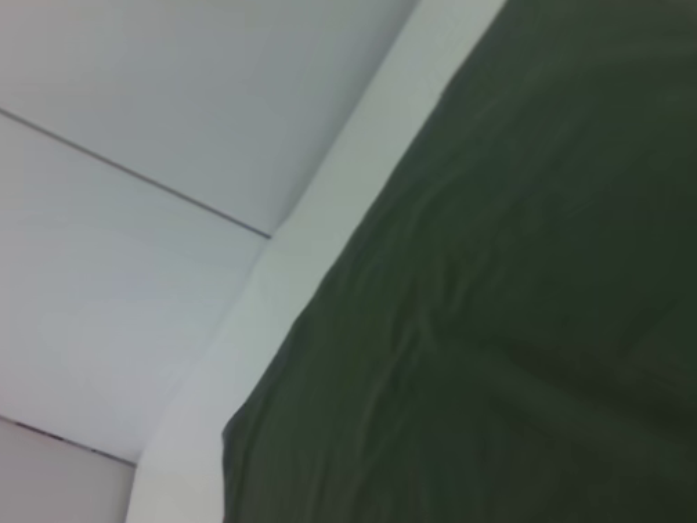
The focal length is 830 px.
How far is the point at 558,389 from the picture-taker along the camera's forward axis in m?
0.363

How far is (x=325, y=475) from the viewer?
0.548 metres

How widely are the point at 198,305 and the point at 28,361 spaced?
0.224m

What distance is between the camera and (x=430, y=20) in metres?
0.762

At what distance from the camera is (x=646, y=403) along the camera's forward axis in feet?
1.023

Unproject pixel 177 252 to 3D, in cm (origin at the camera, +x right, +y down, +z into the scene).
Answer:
(-19.8, -1.0, 96.8)

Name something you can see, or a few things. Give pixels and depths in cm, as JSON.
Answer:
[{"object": "shirt", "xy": [555, 266], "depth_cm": 40.6}]

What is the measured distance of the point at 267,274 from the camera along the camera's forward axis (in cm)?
92.1

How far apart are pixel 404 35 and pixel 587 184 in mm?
458

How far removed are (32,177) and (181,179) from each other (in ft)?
0.516

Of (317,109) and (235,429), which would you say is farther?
(317,109)

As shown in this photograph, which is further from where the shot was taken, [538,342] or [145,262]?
[145,262]

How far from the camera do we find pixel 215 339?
1.019 m

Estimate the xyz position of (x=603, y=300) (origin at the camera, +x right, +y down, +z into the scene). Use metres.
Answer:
(0.109, 0.017, 0.360)

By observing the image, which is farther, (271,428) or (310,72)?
(310,72)

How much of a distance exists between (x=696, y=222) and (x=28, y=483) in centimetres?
92.0

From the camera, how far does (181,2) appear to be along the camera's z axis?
81.9cm

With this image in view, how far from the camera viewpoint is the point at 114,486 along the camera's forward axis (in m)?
1.097
